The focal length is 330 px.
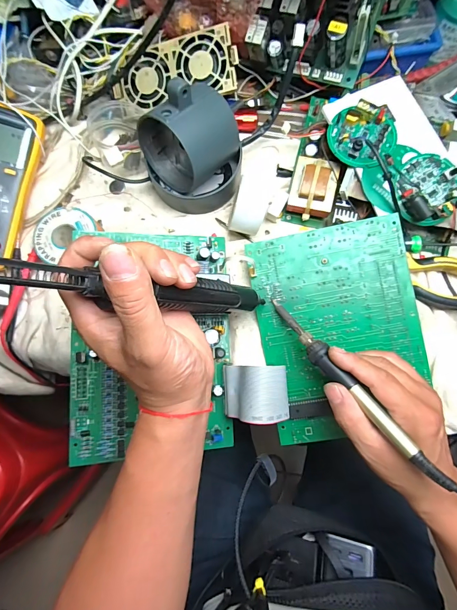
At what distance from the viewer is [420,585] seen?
408 millimetres

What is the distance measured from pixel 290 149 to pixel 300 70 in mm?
82

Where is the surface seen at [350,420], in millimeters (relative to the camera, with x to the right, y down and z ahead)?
(103, 97, 274)

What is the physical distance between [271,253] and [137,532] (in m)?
0.27

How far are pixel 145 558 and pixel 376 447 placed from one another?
19.5 cm

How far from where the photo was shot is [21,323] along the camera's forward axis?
35.7 centimetres

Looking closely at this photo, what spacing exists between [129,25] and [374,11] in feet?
0.90

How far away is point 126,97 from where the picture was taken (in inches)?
15.00

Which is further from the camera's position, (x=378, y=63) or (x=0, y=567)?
(x=0, y=567)

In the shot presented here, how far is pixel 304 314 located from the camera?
0.35 m

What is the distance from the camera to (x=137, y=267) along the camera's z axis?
17.3 centimetres

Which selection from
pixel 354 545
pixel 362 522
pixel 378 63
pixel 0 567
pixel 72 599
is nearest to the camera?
pixel 72 599

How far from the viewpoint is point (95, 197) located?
1.291 ft

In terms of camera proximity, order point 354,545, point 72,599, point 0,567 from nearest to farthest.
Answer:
1. point 72,599
2. point 354,545
3. point 0,567

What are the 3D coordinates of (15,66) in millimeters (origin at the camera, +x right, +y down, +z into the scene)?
(-258, -288, 395)

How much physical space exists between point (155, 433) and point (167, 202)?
26.9cm

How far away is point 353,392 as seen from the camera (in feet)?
0.92

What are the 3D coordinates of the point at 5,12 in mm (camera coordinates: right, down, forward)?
(-253, -332, 370)

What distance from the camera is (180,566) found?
0.24 m

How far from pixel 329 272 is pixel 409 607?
13.02 inches

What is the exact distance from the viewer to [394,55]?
0.37 m

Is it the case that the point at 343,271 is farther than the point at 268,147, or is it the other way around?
the point at 268,147

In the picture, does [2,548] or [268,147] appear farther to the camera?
[2,548]
